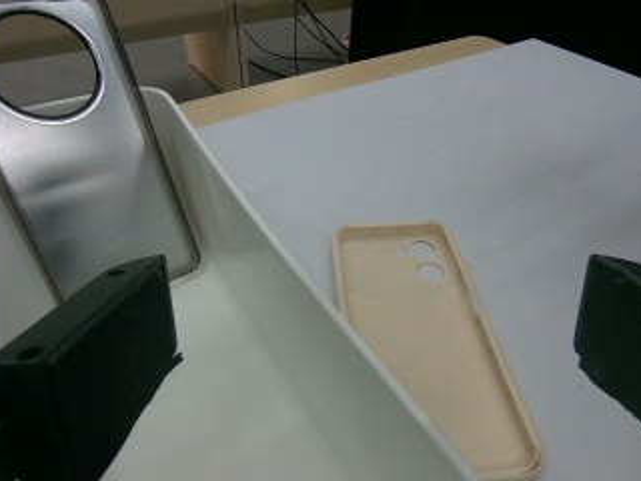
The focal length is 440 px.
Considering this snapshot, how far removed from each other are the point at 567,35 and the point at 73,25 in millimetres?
1198

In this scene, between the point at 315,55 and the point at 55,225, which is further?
the point at 315,55

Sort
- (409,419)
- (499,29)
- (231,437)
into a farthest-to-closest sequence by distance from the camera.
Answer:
(499,29)
(231,437)
(409,419)

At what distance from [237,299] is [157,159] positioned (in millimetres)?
94

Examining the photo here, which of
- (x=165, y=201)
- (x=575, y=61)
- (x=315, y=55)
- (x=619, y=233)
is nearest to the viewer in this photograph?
(x=165, y=201)

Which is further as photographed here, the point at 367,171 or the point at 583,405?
the point at 367,171

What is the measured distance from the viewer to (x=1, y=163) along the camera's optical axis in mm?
220

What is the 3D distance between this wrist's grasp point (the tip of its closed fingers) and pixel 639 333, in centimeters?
5.8

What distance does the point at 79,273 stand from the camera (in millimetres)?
242

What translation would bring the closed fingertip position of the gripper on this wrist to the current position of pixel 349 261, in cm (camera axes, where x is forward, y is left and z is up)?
(17.5, -0.5, -0.6)

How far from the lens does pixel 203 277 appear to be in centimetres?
27.3

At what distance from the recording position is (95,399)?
6.8 centimetres

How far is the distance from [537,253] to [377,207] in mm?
119

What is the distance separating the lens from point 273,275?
17.8cm

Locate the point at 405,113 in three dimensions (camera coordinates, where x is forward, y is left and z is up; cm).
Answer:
(44.2, -8.8, 13.1)

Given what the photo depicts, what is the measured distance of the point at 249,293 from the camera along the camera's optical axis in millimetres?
227

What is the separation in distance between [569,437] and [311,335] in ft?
0.47

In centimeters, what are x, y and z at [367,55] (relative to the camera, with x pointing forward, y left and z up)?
(158.9, -17.4, 68.2)

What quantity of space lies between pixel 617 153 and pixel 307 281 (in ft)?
1.27

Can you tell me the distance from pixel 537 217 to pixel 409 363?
0.17 metres

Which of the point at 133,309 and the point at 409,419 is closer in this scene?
the point at 133,309

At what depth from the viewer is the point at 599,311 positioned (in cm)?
8.2

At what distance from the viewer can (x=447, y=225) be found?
31.8 cm

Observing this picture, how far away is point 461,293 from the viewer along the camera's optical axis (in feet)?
0.88

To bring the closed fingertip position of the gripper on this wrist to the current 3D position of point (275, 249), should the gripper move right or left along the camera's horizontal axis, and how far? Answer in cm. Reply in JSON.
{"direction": "left", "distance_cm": 3.1}

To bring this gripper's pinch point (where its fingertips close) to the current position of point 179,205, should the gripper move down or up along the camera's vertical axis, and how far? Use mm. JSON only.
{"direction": "up", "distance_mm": 29}

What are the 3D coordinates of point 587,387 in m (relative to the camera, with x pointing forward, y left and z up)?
(0.224, -0.143, -0.078)
